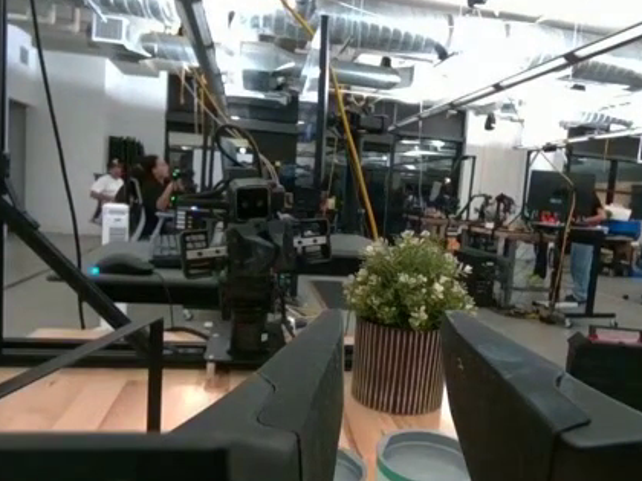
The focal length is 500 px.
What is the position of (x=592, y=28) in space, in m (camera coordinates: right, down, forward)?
(2.300, -1.800, 4.043)

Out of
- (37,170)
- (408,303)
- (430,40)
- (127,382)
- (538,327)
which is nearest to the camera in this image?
(408,303)

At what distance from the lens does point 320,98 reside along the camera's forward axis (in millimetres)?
1181

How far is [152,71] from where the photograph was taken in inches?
196.79

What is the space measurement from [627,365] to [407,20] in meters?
3.28

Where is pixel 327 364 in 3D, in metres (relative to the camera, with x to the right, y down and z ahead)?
(0.001, 0.019, 0.078)

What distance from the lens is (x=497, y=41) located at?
432.1 centimetres

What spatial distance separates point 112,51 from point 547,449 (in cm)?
559.8

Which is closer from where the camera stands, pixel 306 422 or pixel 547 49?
pixel 306 422

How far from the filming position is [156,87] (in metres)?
5.03

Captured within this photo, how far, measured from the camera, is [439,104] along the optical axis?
513.5 centimetres

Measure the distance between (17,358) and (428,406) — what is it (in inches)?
22.43

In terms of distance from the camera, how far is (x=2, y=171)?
0.68 meters

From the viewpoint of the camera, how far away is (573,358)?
2609 mm

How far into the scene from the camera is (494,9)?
13.441 feet

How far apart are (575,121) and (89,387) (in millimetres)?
5532

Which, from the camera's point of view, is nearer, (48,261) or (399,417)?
(399,417)

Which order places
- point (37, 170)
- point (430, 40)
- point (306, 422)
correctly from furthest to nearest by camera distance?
point (37, 170), point (430, 40), point (306, 422)

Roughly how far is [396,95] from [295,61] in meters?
1.10

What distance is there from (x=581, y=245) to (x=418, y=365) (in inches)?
166.03

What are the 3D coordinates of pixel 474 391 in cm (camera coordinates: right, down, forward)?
(2.8, 2.7, 8.7)

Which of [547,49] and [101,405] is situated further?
[547,49]

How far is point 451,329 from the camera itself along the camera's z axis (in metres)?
0.10
